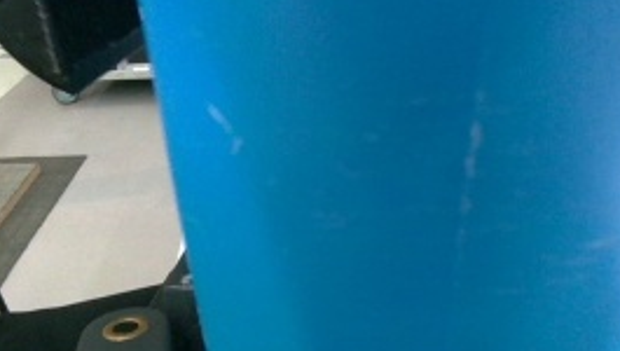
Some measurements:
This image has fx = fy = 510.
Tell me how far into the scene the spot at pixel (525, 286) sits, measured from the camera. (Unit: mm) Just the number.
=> 45
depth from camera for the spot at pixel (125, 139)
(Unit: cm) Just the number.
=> 178.2
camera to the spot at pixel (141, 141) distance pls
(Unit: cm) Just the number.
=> 176.7
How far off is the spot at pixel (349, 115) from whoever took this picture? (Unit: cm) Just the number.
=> 3.9
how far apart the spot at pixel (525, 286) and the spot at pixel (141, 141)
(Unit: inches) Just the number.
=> 71.9
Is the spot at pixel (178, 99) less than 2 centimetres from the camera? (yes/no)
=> no
